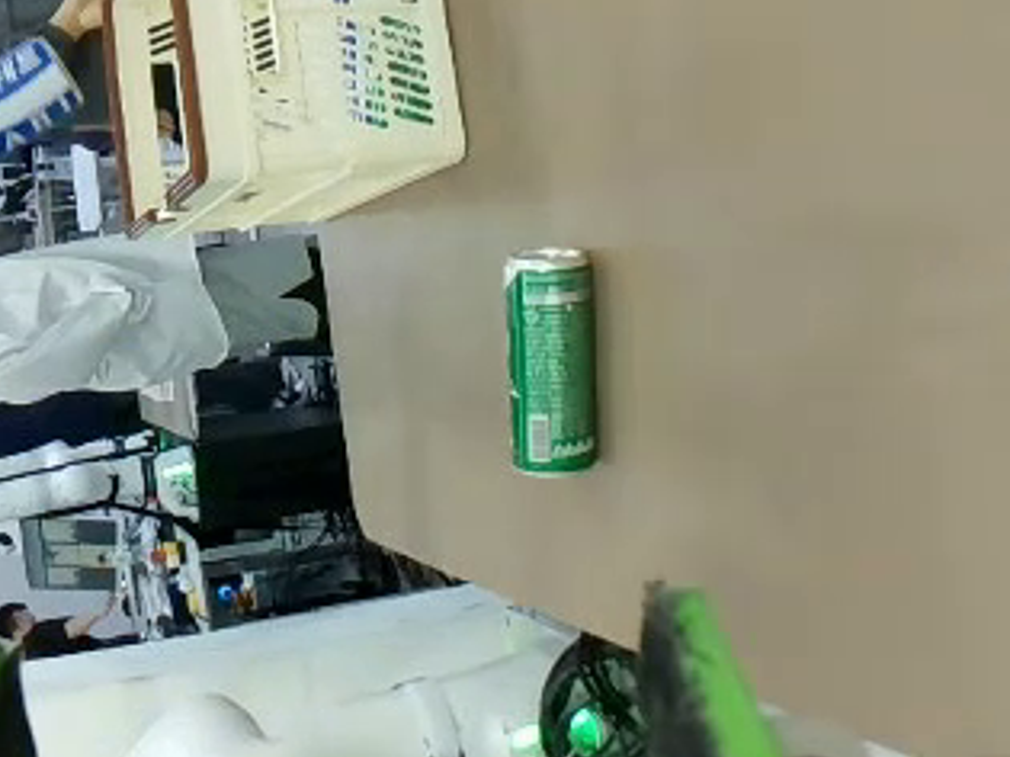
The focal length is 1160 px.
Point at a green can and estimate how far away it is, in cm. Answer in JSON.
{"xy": [549, 283], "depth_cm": 66.3}
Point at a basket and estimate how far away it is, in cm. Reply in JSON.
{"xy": [270, 8], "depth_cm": 78.9}
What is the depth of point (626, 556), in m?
0.68
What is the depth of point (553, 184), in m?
0.72
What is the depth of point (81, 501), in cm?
317.4
